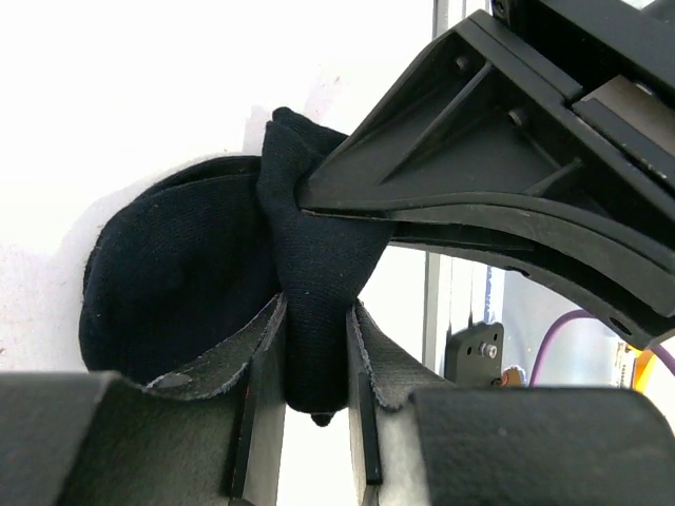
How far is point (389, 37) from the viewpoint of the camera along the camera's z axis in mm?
218

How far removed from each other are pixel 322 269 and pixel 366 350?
0.162ft

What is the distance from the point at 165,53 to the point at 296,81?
0.058 meters

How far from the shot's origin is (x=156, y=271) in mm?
134

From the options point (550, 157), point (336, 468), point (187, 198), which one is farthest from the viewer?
point (336, 468)

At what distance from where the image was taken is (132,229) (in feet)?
0.424

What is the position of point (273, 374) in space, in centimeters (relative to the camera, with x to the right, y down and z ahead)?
(-1.6, 3.0, 10.4)

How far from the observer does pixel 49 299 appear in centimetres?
12.8

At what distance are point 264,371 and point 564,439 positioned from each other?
0.069 metres

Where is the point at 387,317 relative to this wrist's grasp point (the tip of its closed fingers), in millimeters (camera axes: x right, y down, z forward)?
(37, 19, 97)

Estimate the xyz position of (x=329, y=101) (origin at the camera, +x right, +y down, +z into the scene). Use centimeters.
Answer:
(-0.3, -7.3, 19.5)

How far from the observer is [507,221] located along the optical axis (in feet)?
0.359

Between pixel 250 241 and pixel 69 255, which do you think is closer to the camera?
pixel 69 255

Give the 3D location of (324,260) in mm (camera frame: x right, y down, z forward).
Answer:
(-4, 2, 139)

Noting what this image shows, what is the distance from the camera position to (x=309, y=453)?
216mm

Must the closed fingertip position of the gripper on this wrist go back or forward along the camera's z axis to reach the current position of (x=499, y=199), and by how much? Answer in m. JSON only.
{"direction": "back", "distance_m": 0.045}

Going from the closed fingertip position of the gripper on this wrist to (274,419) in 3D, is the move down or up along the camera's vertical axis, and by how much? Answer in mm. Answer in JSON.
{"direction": "down", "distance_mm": 25}

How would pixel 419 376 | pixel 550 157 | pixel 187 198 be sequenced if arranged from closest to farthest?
pixel 419 376
pixel 550 157
pixel 187 198

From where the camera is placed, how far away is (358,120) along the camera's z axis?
21.0cm

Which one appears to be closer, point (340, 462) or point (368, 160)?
point (368, 160)

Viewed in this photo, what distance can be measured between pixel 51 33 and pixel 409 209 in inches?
4.66

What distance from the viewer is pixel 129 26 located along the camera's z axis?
0.439 feet

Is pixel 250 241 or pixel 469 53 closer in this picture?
pixel 469 53

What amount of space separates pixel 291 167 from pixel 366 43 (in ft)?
0.320

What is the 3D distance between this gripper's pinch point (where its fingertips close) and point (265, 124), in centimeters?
8.0

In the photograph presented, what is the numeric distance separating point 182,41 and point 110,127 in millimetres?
41

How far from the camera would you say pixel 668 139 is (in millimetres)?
88
